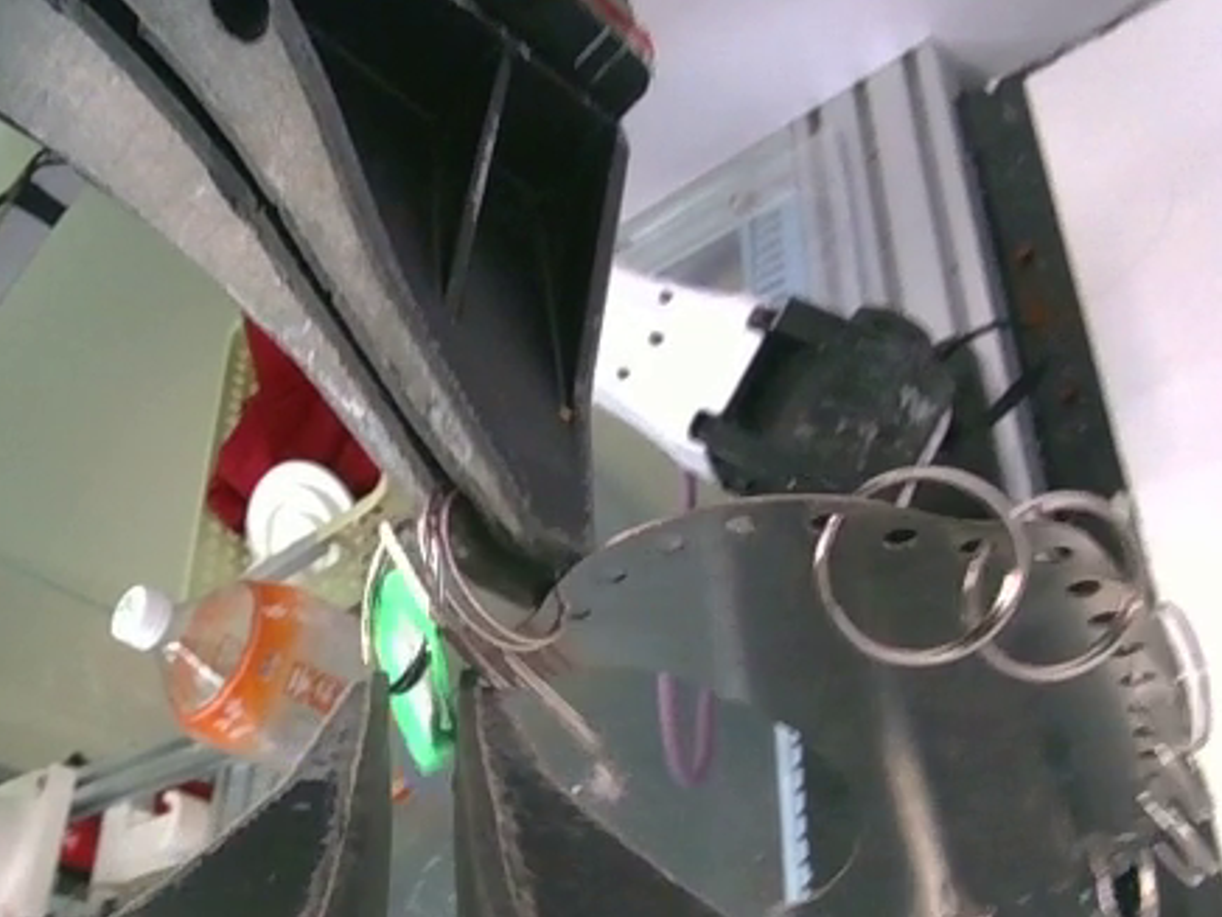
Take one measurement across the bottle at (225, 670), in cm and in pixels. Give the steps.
True span ≈ 9.0 cm
Endpoints: (195, 739), (264, 582)
Span in pixels = sqrt((264 - 195)^2 + (739 - 582)^2) = 171 px
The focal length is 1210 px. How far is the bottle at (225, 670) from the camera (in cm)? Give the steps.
Distance from the camera = focal length * true span / span in pixels = 1210 * 9.0 / 171 = 63.7 cm
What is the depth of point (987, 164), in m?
0.614
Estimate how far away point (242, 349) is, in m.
0.970
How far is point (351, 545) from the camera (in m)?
0.773
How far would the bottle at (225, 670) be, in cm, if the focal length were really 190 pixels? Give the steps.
Distance from the camera = focal length * true span / span in pixels = 190 * 9.0 / 171 = 10.0 cm
